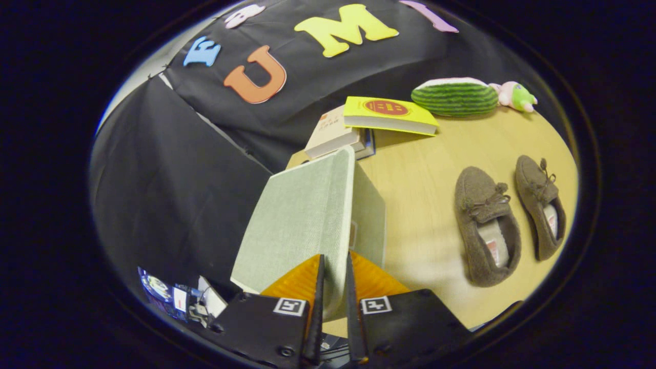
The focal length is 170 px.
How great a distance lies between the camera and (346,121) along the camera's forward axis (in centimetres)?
41.3

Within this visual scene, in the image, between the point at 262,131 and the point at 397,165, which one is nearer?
the point at 397,165

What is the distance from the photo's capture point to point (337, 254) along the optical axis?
13.1 cm

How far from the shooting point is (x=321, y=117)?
63.6cm

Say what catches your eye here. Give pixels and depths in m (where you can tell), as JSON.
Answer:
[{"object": "stacked books", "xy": [358, 128], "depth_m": 0.454}, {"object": "watermelon toy", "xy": [454, 96], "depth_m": 0.292}, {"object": "storage box", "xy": [370, 215]}, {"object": "box lid", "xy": [302, 221]}]

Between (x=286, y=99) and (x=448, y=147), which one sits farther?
(x=286, y=99)

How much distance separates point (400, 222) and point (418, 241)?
6.3 centimetres

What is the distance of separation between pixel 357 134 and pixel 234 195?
776 mm

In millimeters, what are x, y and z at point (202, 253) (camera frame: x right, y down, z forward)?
(-720, 425, 610)

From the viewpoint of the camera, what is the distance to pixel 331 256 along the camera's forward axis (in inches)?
5.32

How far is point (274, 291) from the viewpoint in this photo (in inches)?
3.04

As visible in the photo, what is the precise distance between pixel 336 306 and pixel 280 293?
5.6 cm

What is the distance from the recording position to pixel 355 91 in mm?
582

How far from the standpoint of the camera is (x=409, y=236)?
0.279m

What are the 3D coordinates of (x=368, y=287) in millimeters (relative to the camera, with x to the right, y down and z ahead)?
(22, 72, 82)

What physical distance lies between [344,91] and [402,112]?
0.324 metres

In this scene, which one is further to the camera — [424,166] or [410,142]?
[410,142]

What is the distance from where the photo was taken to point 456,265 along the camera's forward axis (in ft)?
0.607
